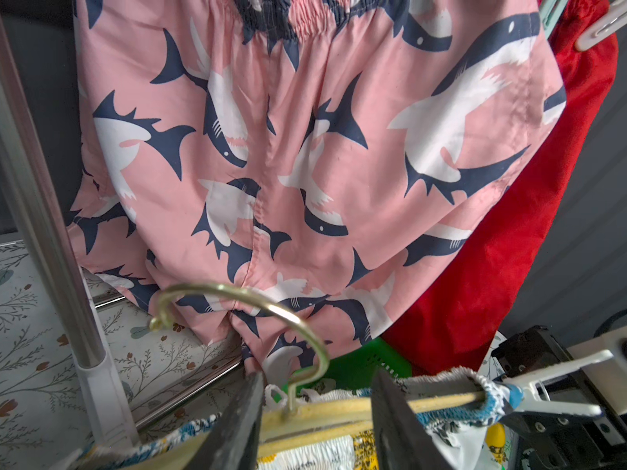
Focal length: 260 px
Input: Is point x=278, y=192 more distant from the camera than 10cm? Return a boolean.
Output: true
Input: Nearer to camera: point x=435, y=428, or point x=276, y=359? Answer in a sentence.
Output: Of point x=435, y=428 and point x=276, y=359, the shallower in depth is point x=435, y=428.
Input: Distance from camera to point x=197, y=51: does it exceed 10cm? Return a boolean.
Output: true
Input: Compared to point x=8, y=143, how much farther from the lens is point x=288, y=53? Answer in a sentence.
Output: Relative to point x=8, y=143, point x=288, y=53 is further back by 5.7cm.
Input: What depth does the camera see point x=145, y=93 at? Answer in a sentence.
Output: From the viewpoint of this photo, point x=145, y=93 is 24.5cm away.
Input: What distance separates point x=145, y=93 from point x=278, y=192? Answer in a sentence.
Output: Point x=278, y=192 lies at a distance from point x=145, y=93 of about 14.9cm.
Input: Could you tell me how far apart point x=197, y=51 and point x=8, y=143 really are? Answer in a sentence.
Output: The distance from point x=197, y=51 to point x=8, y=143 is 14.6cm.
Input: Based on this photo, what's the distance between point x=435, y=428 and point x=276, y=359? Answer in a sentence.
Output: The distance of point x=435, y=428 from point x=276, y=359 is about 19.1cm.
